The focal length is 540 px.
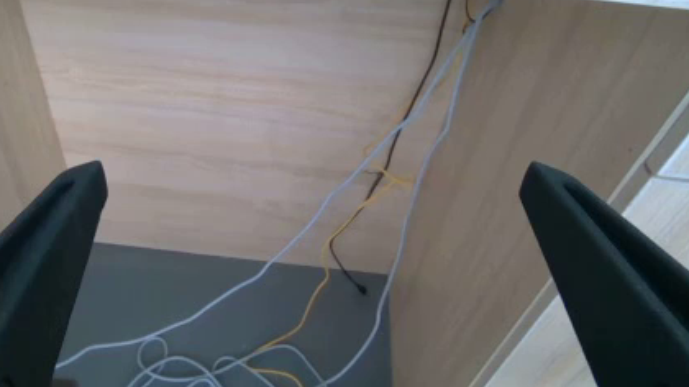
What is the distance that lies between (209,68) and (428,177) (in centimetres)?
46.7

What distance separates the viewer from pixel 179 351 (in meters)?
1.16

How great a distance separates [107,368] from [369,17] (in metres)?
0.88

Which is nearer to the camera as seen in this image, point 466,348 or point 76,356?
point 466,348

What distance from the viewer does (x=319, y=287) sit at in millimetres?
1309

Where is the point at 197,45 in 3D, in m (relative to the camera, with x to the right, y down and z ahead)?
(-0.258, -0.258, 0.934)

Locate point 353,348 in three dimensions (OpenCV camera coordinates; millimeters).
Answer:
(16, 349, 1228)

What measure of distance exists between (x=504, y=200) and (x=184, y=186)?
71.0 cm

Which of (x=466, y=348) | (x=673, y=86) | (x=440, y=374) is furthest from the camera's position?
(x=440, y=374)

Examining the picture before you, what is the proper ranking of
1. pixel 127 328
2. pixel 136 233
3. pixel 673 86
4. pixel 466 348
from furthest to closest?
pixel 136 233 > pixel 127 328 > pixel 466 348 > pixel 673 86

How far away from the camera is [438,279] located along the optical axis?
964 millimetres

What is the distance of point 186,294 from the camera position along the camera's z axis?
1250mm

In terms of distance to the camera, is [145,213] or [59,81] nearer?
[59,81]

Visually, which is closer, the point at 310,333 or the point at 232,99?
the point at 232,99

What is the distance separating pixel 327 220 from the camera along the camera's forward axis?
124.0 cm

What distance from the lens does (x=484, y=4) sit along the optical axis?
85.4 centimetres

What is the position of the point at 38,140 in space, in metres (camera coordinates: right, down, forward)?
(-0.586, -0.102, 0.984)

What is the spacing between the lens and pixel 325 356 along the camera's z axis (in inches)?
47.44

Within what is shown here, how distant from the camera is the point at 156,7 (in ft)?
2.90

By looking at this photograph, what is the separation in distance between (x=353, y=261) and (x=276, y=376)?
0.33m

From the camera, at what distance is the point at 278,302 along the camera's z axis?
1273mm

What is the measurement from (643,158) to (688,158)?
0.03m

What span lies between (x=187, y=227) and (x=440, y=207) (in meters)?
0.61
